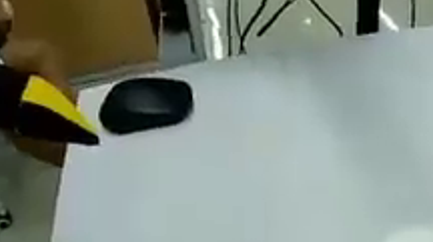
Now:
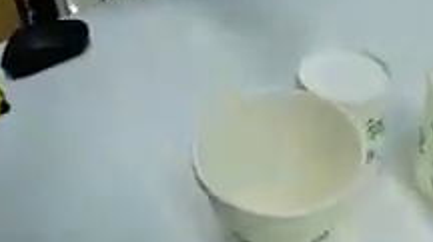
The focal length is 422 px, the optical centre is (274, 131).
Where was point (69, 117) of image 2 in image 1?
[154, 193]
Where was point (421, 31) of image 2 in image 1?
out of view
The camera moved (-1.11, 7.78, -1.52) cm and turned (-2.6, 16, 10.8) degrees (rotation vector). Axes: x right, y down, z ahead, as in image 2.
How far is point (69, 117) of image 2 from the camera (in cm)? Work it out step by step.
Same point in image 1: (154, 193)
Lens distortion: too large to triangulate
Depth by eye: about 32.6 cm
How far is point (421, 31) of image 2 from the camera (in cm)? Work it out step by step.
Same point in image 1: out of view, so can't triangulate
Depth by eye: about 42.4 cm
